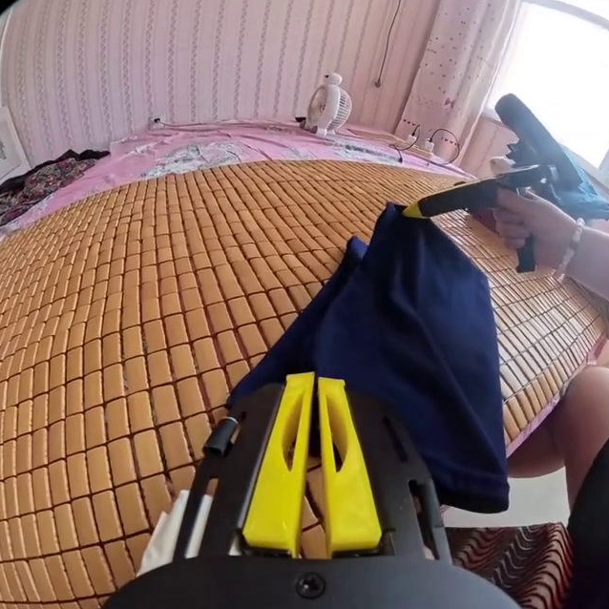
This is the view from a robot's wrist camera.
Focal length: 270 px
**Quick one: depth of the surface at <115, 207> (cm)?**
46.7 cm.

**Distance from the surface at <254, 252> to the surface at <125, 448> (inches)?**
That's roughly 10.8 in.

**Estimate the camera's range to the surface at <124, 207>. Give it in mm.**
Roughly 463 mm.

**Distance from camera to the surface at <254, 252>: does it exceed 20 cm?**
yes

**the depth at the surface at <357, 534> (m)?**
Around 0.047 m.

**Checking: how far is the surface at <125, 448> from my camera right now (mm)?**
I'd say 161 mm.

